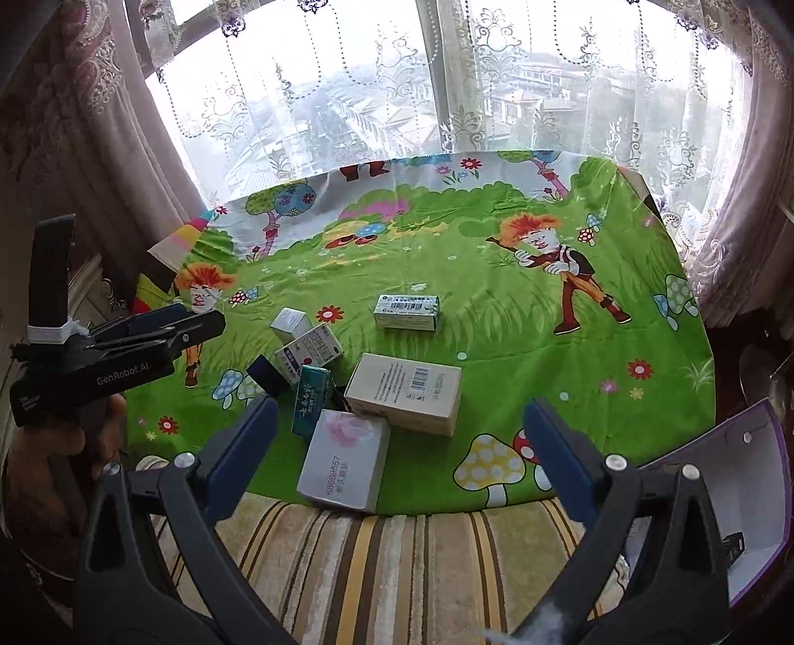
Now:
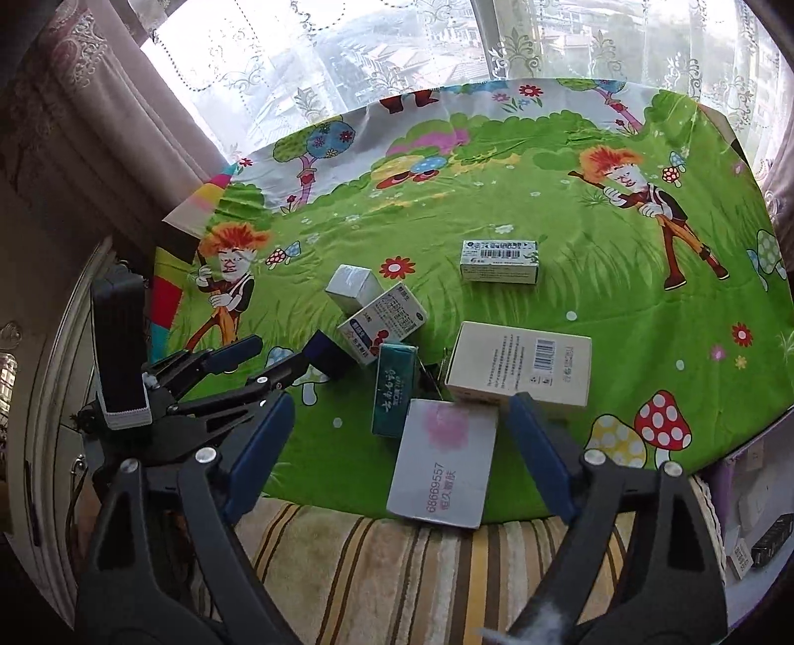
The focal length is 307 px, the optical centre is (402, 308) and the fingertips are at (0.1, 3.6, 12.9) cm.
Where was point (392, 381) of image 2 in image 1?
[308, 393]
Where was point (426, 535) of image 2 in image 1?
[327, 514]
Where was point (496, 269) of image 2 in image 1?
[402, 317]
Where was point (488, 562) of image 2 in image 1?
[371, 535]
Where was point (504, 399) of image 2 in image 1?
[388, 410]
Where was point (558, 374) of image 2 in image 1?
[429, 393]
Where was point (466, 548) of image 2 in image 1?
[356, 525]
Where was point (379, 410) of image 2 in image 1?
[297, 414]
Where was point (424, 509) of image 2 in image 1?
[324, 491]
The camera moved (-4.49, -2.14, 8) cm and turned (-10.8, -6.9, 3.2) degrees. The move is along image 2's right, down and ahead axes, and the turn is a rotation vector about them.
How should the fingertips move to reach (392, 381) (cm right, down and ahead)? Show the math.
Same point in image 1: (308, 393)
Lens distortion: too large to triangulate
Depth by eye ≈ 21.8 cm
Right of the camera = (x - centre x) × depth / focal length = (392 - 402) × 21.8 / 307 = -0.7 cm
Down from the camera = (y - centre y) × depth / focal length = (381 - 308) × 21.8 / 307 = 5.2 cm
From the fingertips = (right, down, depth) - fingertips = (-0.7, 5.2, 21.8) - (0.1, 3.6, 12.9) = (-0.8, 1.6, 8.9) cm
Between the fingers? no
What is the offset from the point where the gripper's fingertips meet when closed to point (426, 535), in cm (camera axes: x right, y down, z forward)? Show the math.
Same point in image 1: (327, 514)
Lens distortion: large, but it mostly cancels out here
Corrected for the turn = (327, 514) rotated by (10.8, 6.9, -3.2) degrees = (379, 438)
Parallax in y = 438 - 535 = -97 px
Pixels from centre = 438 - 308 = 130 px
Depth = (focal length × move down - pixels from centre × move ahead) / parallax = (307 × (-2.14) - 130 × 8) / (-97) = (-656.98 - 1040) / (-97) = -1696.98 / (-97) = 17.5 cm
Right of the camera ≈ 1.7 cm
Down from the camera ≈ 16.3 cm
From the fingertips = (right, down, depth) - fingertips = (1.7, 16.3, 17.5) - (0.1, 3.6, 12.9) = (1.6, 12.7, 4.6) cm
Between the fingers? no
